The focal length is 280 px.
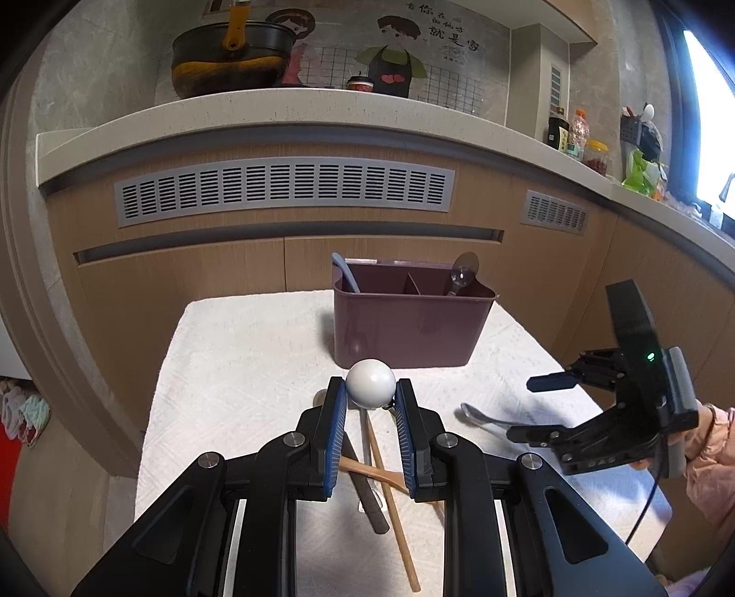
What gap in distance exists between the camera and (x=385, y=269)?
0.346 meters

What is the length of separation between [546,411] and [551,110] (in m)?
1.126

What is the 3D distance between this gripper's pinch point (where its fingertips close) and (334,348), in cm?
20.1

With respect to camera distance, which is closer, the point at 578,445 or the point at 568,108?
the point at 578,445

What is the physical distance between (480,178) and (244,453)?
1.808 feet

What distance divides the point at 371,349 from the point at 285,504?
267 millimetres

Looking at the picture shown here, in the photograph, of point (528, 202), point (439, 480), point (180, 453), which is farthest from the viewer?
point (528, 202)

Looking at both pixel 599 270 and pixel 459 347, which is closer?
pixel 459 347

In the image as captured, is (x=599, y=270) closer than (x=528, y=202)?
No

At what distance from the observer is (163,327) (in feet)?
1.437

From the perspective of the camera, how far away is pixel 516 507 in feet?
0.175

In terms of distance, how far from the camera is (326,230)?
451 millimetres

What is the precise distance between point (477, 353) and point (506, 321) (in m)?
0.124

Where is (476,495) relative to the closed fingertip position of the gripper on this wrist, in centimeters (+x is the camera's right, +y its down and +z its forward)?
(2.5, 0.9, -7.8)

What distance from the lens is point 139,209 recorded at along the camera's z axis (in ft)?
1.053

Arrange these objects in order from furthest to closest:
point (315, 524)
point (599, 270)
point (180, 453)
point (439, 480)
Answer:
point (599, 270) > point (180, 453) > point (315, 524) > point (439, 480)

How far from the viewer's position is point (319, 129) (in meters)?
0.352

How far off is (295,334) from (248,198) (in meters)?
0.218

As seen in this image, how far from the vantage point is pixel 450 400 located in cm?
30.1

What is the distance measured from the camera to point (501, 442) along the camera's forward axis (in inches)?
9.84

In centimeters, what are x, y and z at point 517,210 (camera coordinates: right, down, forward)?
(31.8, -21.4, 51.4)

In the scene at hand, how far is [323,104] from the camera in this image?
1.024 ft

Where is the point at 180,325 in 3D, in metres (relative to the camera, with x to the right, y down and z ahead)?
(-0.276, 0.022, 0.349)

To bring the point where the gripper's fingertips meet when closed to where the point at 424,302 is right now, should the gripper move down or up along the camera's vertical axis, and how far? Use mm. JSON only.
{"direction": "up", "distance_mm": 43}

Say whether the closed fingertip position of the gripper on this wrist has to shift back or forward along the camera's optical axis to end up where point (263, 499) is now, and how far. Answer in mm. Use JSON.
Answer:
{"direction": "back", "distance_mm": 79}

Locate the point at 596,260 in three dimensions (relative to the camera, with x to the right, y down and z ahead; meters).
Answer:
(0.689, -0.153, 0.638)

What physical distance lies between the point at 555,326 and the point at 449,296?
2.377ft
